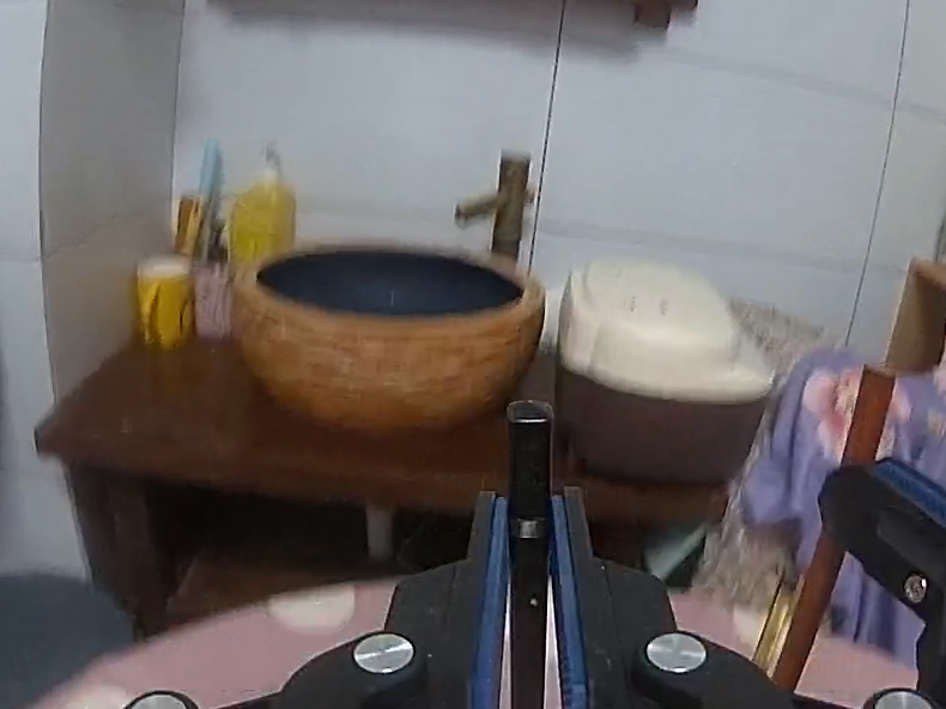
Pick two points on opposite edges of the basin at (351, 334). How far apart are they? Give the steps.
True size ≈ 34.8 cm
Opposite edges: (236, 337), (539, 337)
Size in the image = 539 - 236 = 303 px
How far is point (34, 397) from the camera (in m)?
0.747
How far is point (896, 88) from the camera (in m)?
1.121
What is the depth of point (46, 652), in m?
0.676
